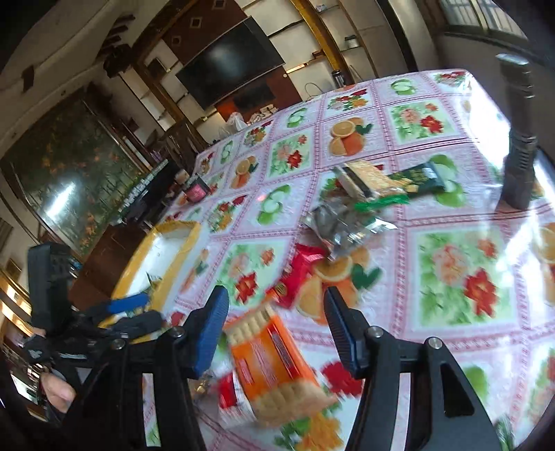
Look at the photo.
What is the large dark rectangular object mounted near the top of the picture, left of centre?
A flat-screen television
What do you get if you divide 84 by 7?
Dividing 84 by 7 gives 12.
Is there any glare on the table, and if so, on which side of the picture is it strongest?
Yes, bright light reflects off the table most strongly on the right side.
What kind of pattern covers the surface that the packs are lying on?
The packs are on a tablecloth printed with fruit and flowers in squares.
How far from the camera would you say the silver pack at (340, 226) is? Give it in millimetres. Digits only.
207
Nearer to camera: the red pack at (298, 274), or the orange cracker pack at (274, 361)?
orange cracker pack
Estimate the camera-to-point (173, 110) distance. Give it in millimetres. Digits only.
2394
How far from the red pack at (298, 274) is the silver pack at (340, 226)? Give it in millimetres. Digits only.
64
